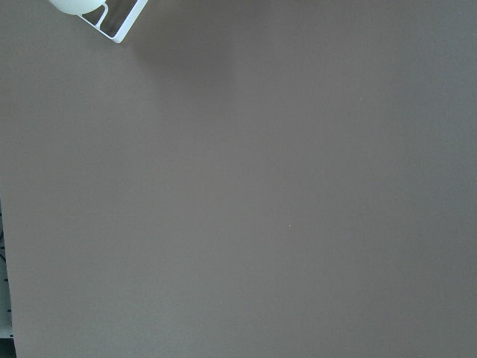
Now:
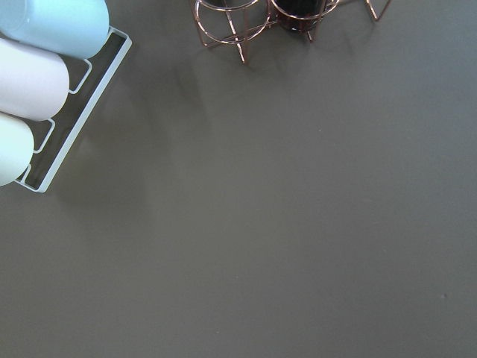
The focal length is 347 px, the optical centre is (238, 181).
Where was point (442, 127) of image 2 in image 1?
out of view
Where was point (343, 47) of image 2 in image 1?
out of view
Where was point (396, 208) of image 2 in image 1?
out of view
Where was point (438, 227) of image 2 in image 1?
out of view
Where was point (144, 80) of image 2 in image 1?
out of view
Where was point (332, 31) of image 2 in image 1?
out of view
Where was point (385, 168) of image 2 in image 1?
out of view
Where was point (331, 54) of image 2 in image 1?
out of view
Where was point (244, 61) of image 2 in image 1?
out of view
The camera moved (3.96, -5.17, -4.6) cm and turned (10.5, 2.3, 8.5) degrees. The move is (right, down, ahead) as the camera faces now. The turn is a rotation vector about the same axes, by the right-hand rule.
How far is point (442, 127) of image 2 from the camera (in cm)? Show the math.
Same point in image 1: out of view, so can't triangulate
Depth ≈ 35.7 cm
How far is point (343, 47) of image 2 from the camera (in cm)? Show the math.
Same point in image 1: out of view, so can't triangulate
Depth ≈ 39.0 cm
